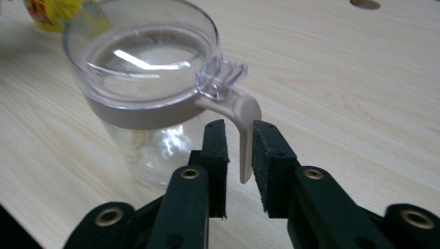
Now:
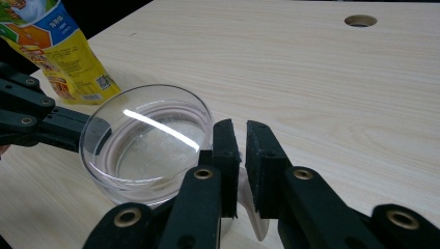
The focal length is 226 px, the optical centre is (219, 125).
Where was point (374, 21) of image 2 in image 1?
[377, 6]
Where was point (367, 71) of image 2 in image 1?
[365, 49]
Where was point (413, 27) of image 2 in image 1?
[413, 18]
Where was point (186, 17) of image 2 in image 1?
out of view
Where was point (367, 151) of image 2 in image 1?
[356, 119]
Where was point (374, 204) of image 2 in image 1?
[356, 165]
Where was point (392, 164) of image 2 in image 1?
[377, 132]
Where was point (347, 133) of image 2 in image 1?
[339, 100]
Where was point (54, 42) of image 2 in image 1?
out of view
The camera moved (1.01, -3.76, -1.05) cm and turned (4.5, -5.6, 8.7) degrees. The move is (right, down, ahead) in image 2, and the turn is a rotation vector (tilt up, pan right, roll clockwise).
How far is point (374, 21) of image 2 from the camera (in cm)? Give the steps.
In image 1: (377, 6)
Lens distortion: small
With the camera's turn undone = (377, 6) rotated by (-4.5, 5.6, -8.7) degrees = (385, -4)
Disparity in y = -4 - 21 = -25 px
Pixels from centre = -4 - 125 = -129 px
Depth = (focal length * move down - pixels from centre * move ahead) / disparity = (226 * (-3.76) - (-129) * (-1.05)) / (-25) = (-849.76 - 135.45) / (-25) = -985.21 / (-25) = 39.4 cm
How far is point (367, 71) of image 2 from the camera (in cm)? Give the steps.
In image 1: (365, 49)
Lens distortion: small
With the camera's turn undone = (365, 49) rotated by (-4.5, 5.6, -8.7) degrees = (381, 40)
Disparity in y = 40 - 71 = -31 px
Pixels from centre = 40 - 125 = -85 px
Depth = (focal length * move down - pixels from centre * move ahead) / disparity = (226 * (-3.76) - (-85) * (-1.05)) / (-31) = (-849.76 - 89.25) / (-31) = -939.01 / (-31) = 30.3 cm
